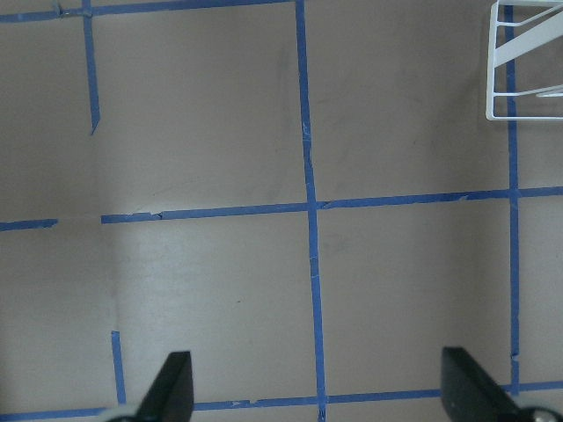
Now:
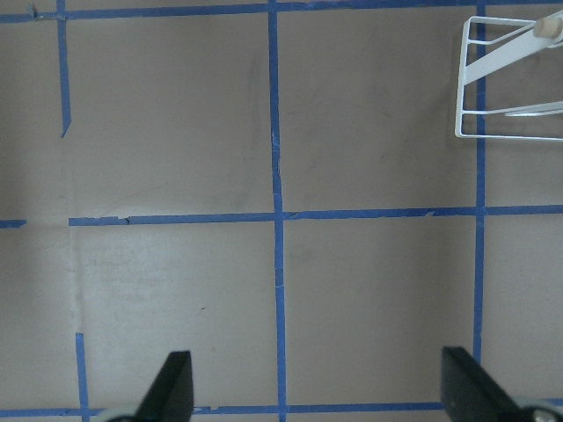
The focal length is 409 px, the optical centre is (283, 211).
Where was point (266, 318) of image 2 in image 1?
[303, 309]
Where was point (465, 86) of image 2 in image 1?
[496, 69]
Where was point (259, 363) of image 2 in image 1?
[296, 354]
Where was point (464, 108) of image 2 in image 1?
[495, 90]
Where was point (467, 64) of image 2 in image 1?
[497, 47]
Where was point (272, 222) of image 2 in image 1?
[305, 212]
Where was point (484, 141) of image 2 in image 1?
[515, 122]
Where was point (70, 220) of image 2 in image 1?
[103, 217]
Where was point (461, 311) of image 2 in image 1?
[498, 295]
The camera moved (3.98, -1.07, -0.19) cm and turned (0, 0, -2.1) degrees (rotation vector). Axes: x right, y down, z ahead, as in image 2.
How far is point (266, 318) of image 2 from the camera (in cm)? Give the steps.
Same point in image 1: (303, 309)
Lens distortion: small
Corrected for the turn = (303, 309) rotated by (0, 0, 2.1) degrees = (299, 310)
Disparity in x = 299 - 266 = 33 px
Pixels from centre = 299 - 283 = 16 px
Depth = (focal length * move right - pixels from centre * move ahead) / disparity = (409 * 3.98 - 16 * (-0.19)) / 33 = (1627.82 - (-3.04)) / 33 = 1630.86 / 33 = 49.4 cm
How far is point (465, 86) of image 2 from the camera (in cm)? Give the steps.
Same point in image 1: (496, 69)
Lens distortion: small
Corrected for the turn = (496, 69) rotated by (0, 0, 2.1) degrees = (501, 77)
Disparity in x = 501 - 465 = 36 px
Pixels from centre = 501 - 283 = 218 px
Depth = (focal length * move right - pixels from centre * move ahead) / disparity = (409 * 3.98 - 218 * (-0.19)) / 36 = (1627.82 - (-41.42)) / 36 = 1669.24 / 36 = 46.4 cm
